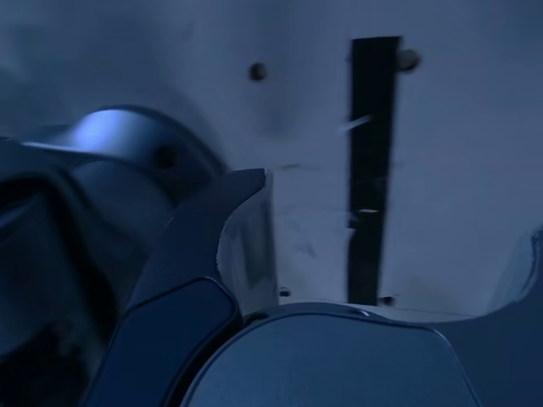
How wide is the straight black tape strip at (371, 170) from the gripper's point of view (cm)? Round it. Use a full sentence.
Side to side, the width of the straight black tape strip at (371, 170) is about 2 centimetres.
